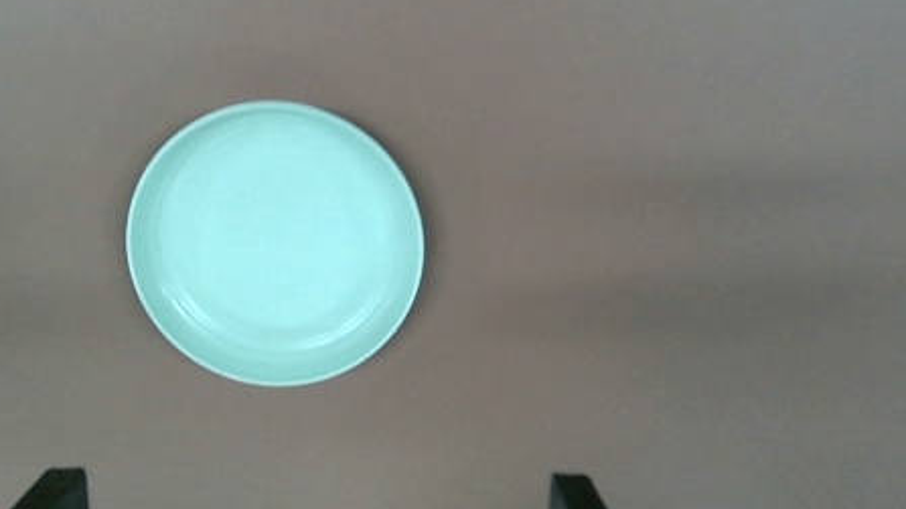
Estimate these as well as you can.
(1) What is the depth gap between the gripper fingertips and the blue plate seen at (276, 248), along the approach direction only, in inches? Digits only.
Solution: 15
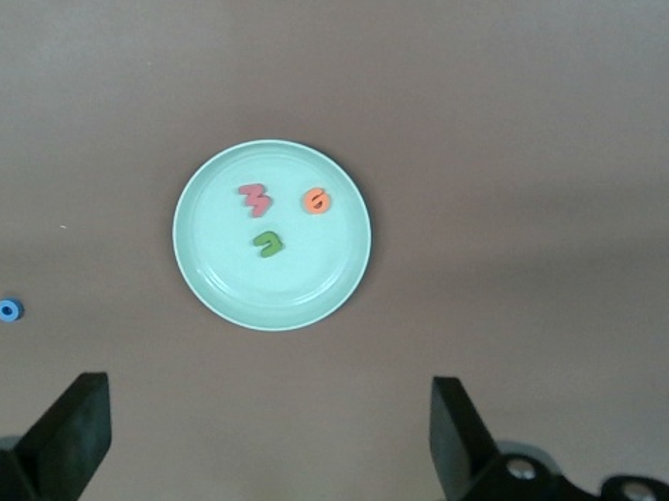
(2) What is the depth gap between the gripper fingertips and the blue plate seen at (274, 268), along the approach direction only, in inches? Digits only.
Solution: 16
